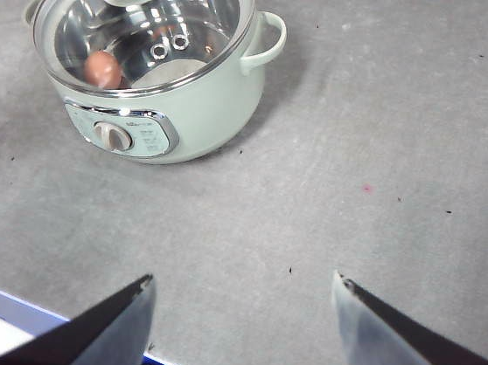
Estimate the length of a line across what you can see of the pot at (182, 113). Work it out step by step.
Physical size ≈ 22.3 cm
Edges: (52, 82), (263, 82)
Apparent size = 263 - 52 = 211 px
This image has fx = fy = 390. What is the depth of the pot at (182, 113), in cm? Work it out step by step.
Distance = focal length * physical size / apparent size = 390 * 22.3 / 211 = 41.2 cm
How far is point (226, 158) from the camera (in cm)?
49.0
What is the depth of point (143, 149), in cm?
42.5
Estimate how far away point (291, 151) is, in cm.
48.6
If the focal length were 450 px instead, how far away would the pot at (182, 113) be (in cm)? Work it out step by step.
Distance = focal length * physical size / apparent size = 450 * 22.3 / 211 = 47.6 cm
